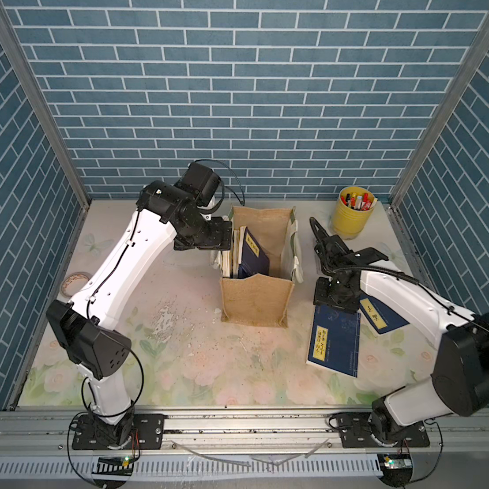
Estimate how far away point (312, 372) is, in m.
0.84
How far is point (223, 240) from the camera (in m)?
0.69
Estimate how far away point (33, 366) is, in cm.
84.9
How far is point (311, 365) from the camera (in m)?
0.85
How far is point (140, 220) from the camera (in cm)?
50.0
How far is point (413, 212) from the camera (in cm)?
116.8
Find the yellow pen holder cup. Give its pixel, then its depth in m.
(355, 205), 1.065 m
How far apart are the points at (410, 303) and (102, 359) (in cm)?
47.8
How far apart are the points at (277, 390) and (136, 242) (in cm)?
57.0
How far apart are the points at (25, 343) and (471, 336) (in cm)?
103.7
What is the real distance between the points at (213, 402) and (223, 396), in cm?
2.8
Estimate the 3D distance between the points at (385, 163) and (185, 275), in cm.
80.0
